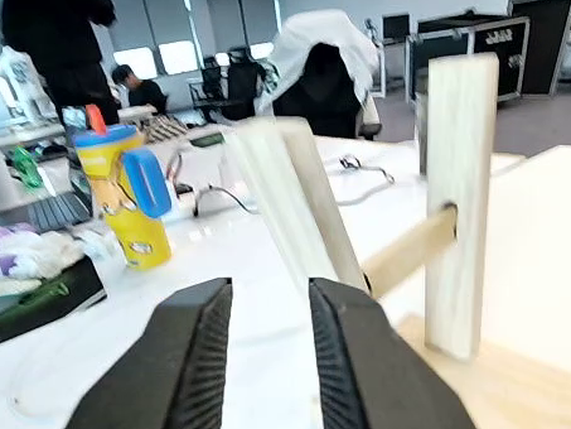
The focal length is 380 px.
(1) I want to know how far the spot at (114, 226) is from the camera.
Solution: About 54.5cm
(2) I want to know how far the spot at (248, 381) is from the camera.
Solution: About 32.4cm
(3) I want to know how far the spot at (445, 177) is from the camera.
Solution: About 25.8cm
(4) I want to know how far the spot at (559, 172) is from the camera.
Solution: About 64.1cm
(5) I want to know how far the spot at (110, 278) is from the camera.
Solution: About 55.3cm
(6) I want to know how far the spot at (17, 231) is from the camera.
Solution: About 61.9cm
